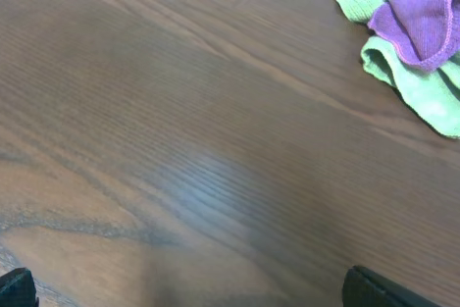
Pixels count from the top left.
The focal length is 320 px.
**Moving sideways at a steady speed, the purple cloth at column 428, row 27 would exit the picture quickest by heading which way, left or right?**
Right

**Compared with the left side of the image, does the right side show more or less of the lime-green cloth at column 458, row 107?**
More

